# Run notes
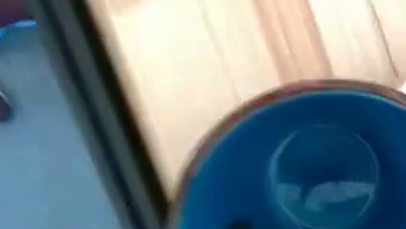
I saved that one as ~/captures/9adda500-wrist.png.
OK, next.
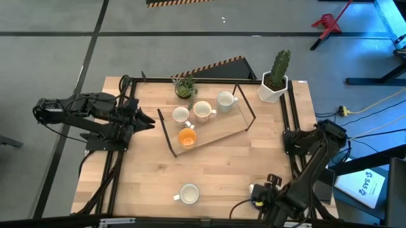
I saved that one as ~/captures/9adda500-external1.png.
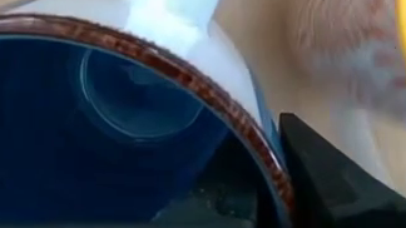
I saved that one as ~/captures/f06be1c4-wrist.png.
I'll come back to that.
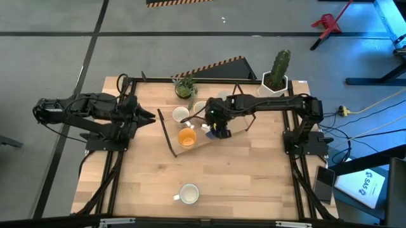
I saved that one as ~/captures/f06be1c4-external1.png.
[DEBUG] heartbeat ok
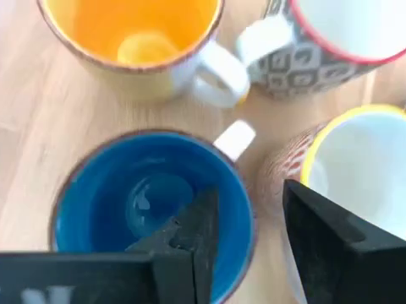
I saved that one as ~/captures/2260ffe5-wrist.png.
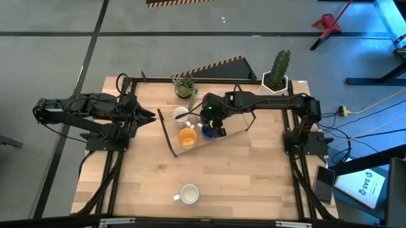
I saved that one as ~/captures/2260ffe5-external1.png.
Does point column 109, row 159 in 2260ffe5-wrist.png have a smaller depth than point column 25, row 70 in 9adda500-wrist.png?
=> Yes
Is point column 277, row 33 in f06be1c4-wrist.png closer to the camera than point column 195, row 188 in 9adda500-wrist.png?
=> No
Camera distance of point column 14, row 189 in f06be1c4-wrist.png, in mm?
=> 123
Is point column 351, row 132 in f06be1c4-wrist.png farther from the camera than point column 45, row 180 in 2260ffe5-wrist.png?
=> No
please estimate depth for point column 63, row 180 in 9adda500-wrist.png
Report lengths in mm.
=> 1150
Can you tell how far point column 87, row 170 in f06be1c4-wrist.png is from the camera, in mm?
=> 135
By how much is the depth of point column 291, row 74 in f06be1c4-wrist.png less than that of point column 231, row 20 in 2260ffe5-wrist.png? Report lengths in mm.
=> 44
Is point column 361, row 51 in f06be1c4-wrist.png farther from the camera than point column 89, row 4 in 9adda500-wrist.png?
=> No
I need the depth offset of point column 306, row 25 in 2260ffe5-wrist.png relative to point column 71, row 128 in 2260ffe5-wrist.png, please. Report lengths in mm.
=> -124
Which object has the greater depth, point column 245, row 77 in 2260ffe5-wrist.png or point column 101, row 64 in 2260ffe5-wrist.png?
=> point column 245, row 77 in 2260ffe5-wrist.png
